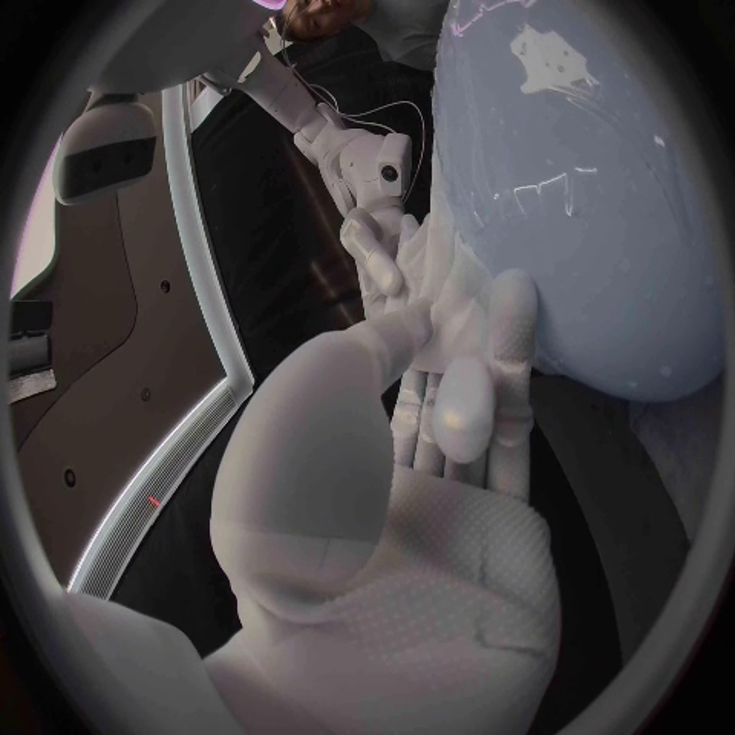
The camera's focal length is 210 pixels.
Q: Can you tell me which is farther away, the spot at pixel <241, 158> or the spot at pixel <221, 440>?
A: The spot at pixel <221, 440>
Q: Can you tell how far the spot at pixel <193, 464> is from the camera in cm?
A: 103.3 cm
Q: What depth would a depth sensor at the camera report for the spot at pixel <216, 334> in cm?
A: 120.4 cm
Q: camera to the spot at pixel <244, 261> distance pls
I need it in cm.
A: 113.4 cm
